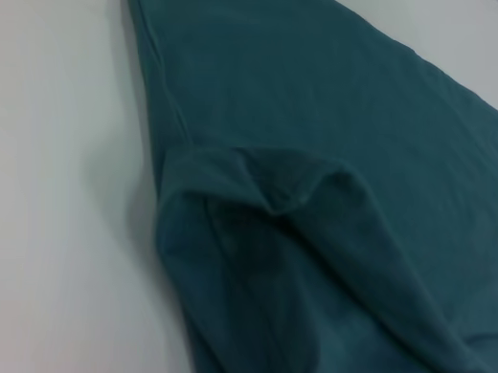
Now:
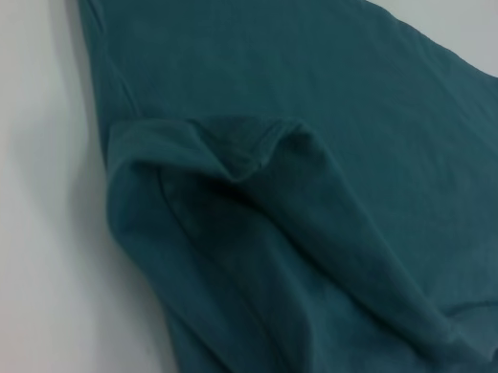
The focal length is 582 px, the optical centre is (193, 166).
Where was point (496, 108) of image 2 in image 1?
out of view
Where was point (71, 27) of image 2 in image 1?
[130, 57]
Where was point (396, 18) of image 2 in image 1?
[421, 58]
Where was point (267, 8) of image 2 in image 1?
[302, 44]
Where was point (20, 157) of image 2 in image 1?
[88, 176]
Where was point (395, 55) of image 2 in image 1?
[419, 93]
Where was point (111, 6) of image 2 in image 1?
[164, 39]
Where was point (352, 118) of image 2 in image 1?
[380, 151]
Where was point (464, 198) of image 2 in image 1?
[483, 233]
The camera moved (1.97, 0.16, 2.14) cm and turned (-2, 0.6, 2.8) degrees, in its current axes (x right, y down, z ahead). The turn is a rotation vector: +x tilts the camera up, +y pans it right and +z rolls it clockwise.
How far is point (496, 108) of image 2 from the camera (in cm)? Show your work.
Match in image 1: out of view, so can't triangulate
Estimated depth: about 58.5 cm
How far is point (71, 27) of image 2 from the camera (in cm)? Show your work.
Match in image 1: (130, 57)
Lens distortion: small
With the camera's turn undone = (130, 57) rotated by (2, -0.6, -2.8) degrees = (118, 39)
Disparity in x = 118 - 71 = 47 px
Pixels from centre = 118 - 193 = -75 px
Depth = (focal length * move right - pixels from centre * move ahead) / disparity = (582 * 1.97 - (-75) * 2.14) / 47 = (1146.54 - (-160.5)) / 47 = 1307.04 / 47 = 27.8 cm
